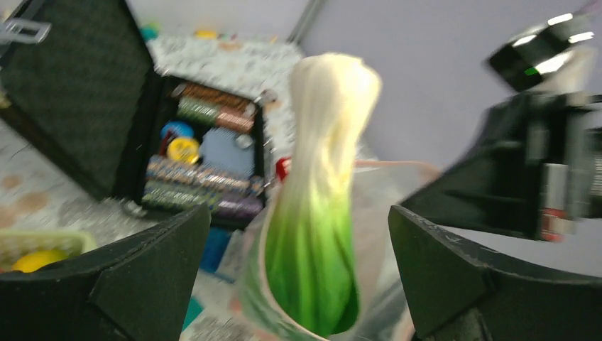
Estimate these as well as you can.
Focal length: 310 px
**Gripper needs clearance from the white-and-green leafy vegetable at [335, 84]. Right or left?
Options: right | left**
left

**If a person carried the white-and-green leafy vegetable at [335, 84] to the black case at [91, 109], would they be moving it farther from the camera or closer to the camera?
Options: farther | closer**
farther

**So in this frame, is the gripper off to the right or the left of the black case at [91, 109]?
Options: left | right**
right

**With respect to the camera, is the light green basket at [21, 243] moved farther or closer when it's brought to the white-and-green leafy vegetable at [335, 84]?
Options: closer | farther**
closer

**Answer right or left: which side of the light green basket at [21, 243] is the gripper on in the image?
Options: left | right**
right

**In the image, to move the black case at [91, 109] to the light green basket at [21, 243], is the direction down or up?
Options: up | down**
down

